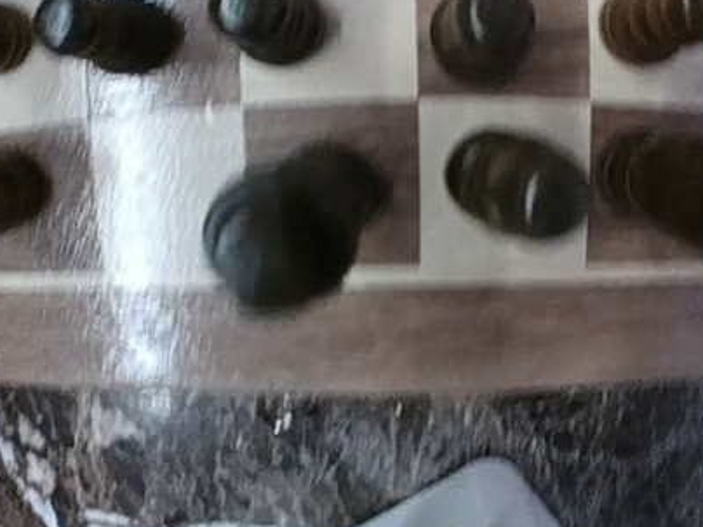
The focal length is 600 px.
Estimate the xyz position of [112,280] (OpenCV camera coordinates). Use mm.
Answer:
(-47, 3, 111)

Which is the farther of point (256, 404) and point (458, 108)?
point (256, 404)

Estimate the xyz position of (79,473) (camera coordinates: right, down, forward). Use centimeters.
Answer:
(-7.9, 6.0, 15.3)

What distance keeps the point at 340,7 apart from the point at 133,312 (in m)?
0.069

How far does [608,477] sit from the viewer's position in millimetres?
142

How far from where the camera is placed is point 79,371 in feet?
0.383

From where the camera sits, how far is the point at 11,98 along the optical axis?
10.3cm

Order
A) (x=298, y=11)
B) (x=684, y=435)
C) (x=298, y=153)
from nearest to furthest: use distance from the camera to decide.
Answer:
(x=298, y=11) < (x=298, y=153) < (x=684, y=435)

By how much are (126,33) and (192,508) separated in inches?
4.90

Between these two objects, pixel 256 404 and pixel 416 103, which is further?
pixel 256 404

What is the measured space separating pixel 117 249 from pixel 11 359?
0.040 meters

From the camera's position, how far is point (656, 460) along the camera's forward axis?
14.0 cm

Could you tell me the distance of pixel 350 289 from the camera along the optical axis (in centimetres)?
10.8

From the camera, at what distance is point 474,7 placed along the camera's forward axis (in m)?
0.070

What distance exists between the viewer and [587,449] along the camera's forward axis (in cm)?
14.0

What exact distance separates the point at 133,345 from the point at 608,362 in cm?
9.4

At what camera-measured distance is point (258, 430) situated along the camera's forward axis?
0.474 feet

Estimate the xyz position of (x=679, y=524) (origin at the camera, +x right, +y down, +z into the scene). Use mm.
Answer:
(96, 77, 145)

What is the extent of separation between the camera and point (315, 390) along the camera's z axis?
11.4 cm

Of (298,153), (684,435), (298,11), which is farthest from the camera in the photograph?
(684,435)

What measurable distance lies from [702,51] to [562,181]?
61mm

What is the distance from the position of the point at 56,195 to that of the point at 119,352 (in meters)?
0.034
